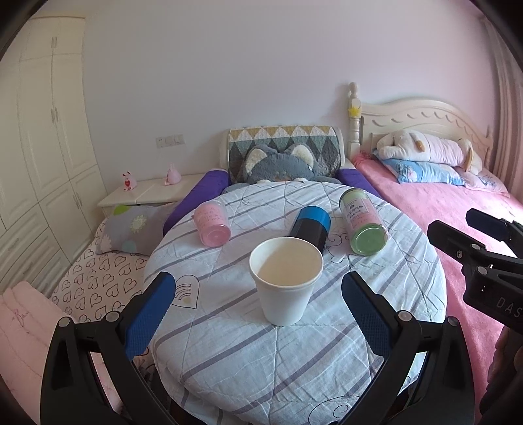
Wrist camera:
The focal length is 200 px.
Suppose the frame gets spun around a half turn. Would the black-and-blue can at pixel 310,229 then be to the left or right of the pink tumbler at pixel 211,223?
left

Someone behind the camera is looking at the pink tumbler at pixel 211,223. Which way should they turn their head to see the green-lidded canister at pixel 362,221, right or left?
right

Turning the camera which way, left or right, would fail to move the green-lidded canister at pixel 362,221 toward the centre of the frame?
left

